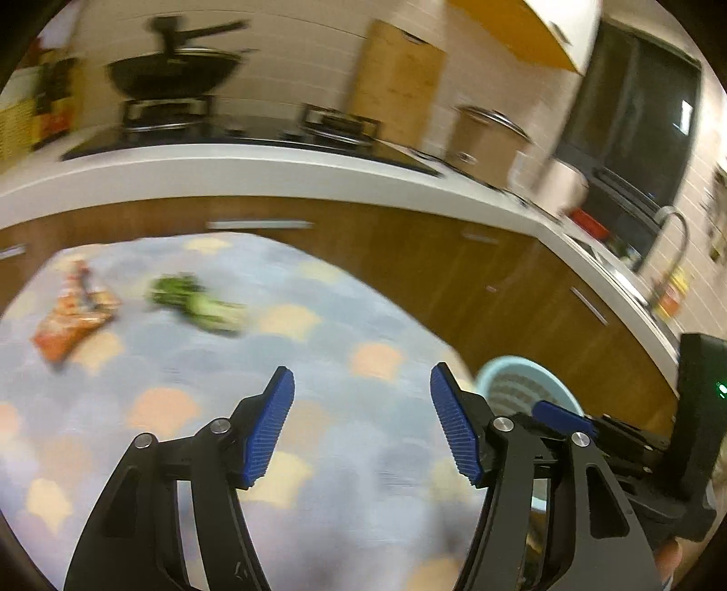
How far away does the point at column 163, row 383 sit from the point where this was shot in millimetres?
171
What depth would a depth sensor at the camera report for the point at column 294, row 493 in millimetres?
152
The point at column 555, row 157 is how far from the camera in millimetres?
1050
In the actual world, the point at column 294, row 493 is how far from the point at column 236, row 313 in millimetres?
150
